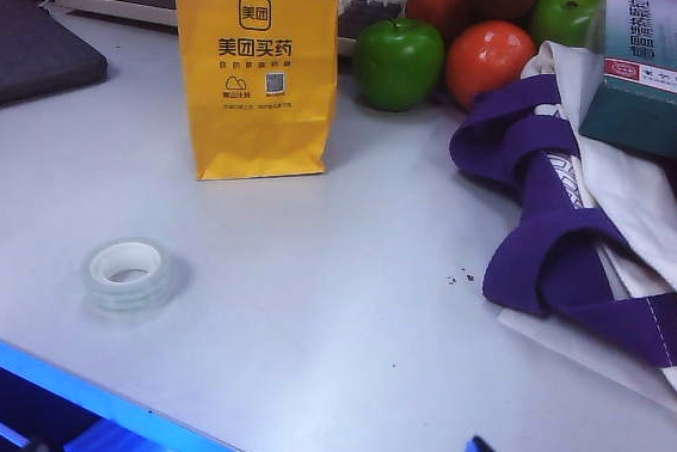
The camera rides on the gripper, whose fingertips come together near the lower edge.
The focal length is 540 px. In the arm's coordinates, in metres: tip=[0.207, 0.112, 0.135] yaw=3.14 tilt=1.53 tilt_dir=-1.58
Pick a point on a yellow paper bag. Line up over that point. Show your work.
Yellow paper bag: at (257, 57)
Going straight down, the gripper lands: below the image
Gap right in the image ≈ -0.028 m
Gap up in the image ≈ 0.286 m
Image right, in the arm's axes = (cos(yaw), sin(yaw)) = (cos(3.14), sin(3.14)) = (-1.000, 0.002)
Image up, in the arm's axes = (-sin(yaw), cos(yaw)) = (-0.002, -1.000)
Move = gap right · image right + gap up · image up = -0.028 · (-1.000, 0.002) + 0.286 · (-0.002, -1.000) = (0.027, -0.286) m
New position = tip + move = (0.207, 0.112) + (0.027, -0.286) = (0.234, -0.174) m
Distance to move = √(0.027² + (-0.286)²) = 0.287 m
Already lined up (within 0.02 m)? 0.287 ≥ 0.02, so no
